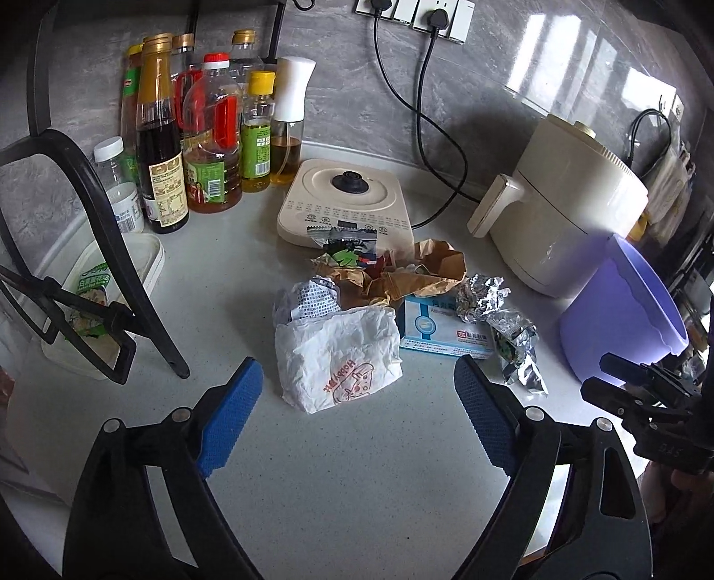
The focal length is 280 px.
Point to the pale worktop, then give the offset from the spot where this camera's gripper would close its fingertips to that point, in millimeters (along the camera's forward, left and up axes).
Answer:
[339, 482], offset (37, 12, -113)

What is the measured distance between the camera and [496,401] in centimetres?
7.6

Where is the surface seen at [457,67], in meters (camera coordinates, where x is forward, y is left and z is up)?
(0.323, -0.167, 0.363)

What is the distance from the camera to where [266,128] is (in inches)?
12.79

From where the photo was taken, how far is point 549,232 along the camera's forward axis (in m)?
0.313

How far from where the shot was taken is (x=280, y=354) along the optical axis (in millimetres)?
193

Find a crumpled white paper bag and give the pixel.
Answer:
[336,358]

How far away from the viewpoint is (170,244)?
283 millimetres

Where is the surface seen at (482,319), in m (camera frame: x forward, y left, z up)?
(0.266, -0.132, -0.035)

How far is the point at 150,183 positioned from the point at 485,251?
0.490 m

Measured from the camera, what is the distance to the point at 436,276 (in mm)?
271

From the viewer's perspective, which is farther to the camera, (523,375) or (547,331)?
(547,331)

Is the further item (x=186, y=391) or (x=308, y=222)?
(x=308, y=222)

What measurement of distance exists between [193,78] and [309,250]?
11.64 inches

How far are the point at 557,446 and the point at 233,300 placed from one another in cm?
27.2

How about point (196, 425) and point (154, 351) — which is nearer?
point (196, 425)

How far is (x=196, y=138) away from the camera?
0.841ft

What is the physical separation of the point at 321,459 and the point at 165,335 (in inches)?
5.65

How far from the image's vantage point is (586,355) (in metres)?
0.259
